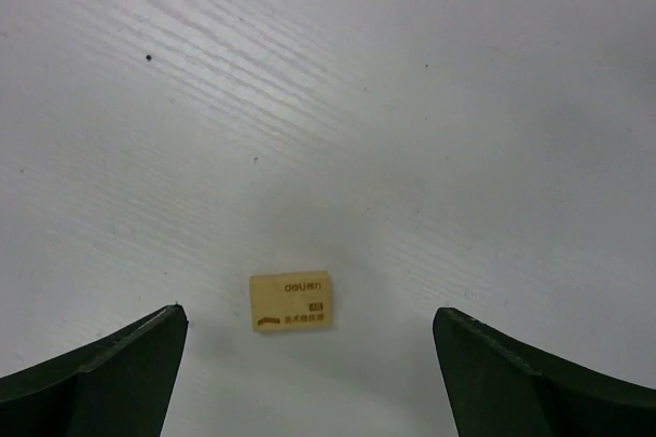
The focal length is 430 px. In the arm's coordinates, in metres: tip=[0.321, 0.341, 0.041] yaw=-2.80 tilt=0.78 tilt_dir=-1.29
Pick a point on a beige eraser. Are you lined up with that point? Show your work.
Beige eraser: pixel (287, 301)
Where the gripper would land if lowered vertically: (304, 305)
Error right in the image ≈ -0.007 m
Error up in the image ≈ 0.001 m
Image right, in the arm's axes = (cos(yaw), sin(yaw)) = (cos(-2.80), sin(-2.80)) = (-0.942, -0.335)
Image up, in the arm's axes = (-sin(yaw), cos(yaw)) = (0.335, -0.942)
Move = error right * image right + error up * image up = -0.007 * (-0.942, -0.335) + 0.001 * (0.335, -0.942) = (0.007, 0.001) m
Target = tip + move = (0.321, 0.341) + (0.007, 0.001) = (0.328, 0.342) m
Distance to move = sqrt(0.007^2 + 0.001^2) = 0.007 m
Lined up (within 0.02 m)? 0.007 < 0.02, so yes
